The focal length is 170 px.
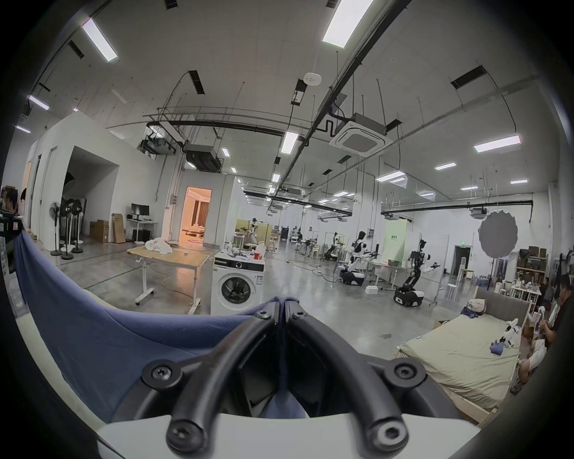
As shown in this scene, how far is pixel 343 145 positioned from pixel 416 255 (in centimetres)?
299.5

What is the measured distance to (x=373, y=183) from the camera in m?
6.688

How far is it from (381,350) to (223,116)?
7.440 metres

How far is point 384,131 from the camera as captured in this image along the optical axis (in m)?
2.637

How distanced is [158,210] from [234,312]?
5722 mm

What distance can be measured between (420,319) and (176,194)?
337.19 inches

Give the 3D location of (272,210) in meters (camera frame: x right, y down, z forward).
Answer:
(-0.749, -0.981, 8.532)

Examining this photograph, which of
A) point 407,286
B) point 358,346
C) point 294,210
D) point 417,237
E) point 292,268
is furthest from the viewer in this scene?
point 294,210

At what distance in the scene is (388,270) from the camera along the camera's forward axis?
16.434ft

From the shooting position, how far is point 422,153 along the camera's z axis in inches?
197.13

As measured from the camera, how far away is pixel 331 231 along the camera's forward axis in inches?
333.07

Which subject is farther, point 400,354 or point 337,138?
point 337,138

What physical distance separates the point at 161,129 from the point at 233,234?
539.4cm

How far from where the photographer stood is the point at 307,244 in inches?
318.52

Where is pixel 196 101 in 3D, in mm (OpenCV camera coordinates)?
(-3256, -4596, 4355)

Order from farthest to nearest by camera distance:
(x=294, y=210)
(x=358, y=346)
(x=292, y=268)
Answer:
(x=294, y=210)
(x=292, y=268)
(x=358, y=346)

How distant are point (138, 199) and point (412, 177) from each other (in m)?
12.332

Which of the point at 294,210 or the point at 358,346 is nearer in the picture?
the point at 358,346

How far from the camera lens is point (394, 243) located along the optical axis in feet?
14.938

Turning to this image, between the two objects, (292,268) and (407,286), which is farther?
(292,268)

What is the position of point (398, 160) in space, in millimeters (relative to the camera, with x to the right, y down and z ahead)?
(5096, -3175, 6338)

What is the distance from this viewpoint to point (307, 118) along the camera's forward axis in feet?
16.709

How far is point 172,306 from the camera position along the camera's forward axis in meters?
1.792
